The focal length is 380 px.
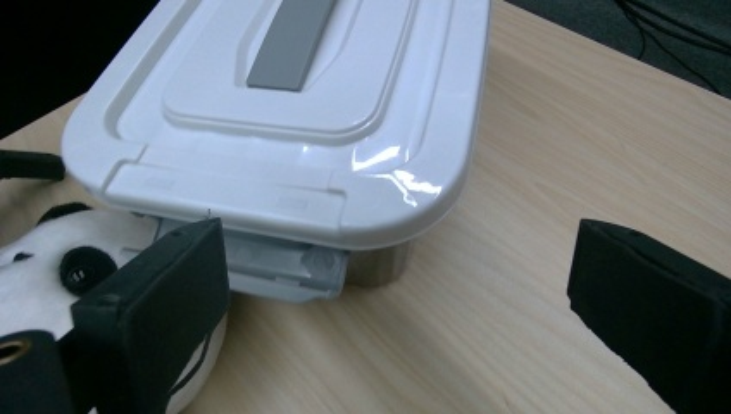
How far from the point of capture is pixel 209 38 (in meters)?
0.18

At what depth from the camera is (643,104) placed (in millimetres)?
304

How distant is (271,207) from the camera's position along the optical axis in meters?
0.13

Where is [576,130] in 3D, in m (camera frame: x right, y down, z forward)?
(0.170, -0.062, 0.298)

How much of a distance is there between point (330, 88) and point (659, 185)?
9.92 inches

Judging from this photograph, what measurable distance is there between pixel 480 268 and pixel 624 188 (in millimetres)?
124

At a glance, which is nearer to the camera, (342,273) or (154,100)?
(342,273)

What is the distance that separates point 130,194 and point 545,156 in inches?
10.80

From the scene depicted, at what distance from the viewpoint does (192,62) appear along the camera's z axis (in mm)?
174

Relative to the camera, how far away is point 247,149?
0.487ft

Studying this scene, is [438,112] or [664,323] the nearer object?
[664,323]

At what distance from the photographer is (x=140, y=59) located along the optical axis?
6.94 inches

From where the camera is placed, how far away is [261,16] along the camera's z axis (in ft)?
0.63

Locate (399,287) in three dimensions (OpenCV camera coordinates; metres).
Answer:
(0.023, 0.052, 0.247)

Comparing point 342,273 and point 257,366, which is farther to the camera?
point 257,366

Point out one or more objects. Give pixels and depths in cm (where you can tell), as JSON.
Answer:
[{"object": "grey strip", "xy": [288, 40], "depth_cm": 17.6}, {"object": "box", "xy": [285, 111], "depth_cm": 15.1}, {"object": "clear latch", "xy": [285, 263]}]

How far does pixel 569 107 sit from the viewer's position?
12.19 inches

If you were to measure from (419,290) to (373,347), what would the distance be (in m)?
0.05
